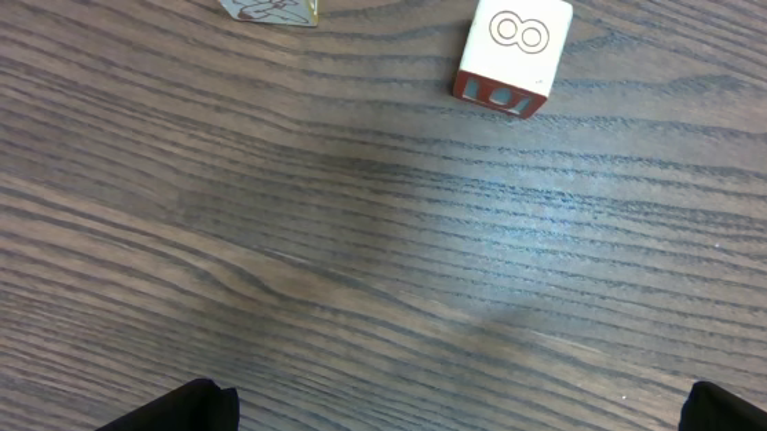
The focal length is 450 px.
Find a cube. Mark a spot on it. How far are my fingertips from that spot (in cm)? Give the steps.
Where the fingertips would meet: pixel (437, 407), depth: about 9.5 cm
Cube: pixel (518, 32), depth: about 14.2 cm
Ahead = object depth - fingertip depth = 14.2 - 9.5 = 4.7 cm
Right of the fingertips: about 2.5 cm
Down from the fingertips: about -10.3 cm
Distance = sqrt(ahead^2 + right^2 + down^2) = sqrt(4.7^2 + 2.5^2 + (-10.3)^2) = 11.6 cm
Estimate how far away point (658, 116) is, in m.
0.176
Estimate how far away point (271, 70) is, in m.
0.167
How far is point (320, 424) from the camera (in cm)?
17.1
